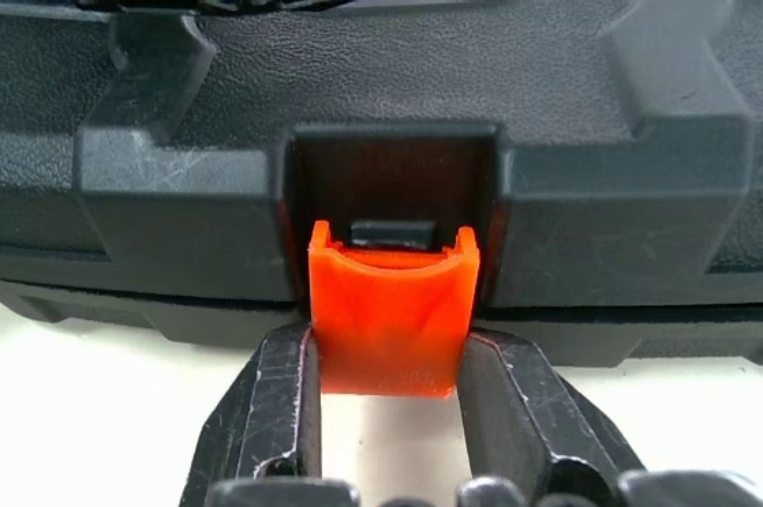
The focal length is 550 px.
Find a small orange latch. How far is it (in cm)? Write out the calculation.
Pixel: (389, 310)
Opposite edges: (311, 306), (470, 313)
Size in the image = √((470 - 311)² + (313 - 306)²) = 159 px
True size ≈ 2.6 cm
Depth = focal length × true size / size in the image = 550 × 2.6 / 159 = 9.0 cm
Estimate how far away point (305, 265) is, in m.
0.102
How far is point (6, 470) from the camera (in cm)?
12.9
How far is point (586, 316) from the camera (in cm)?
10.4
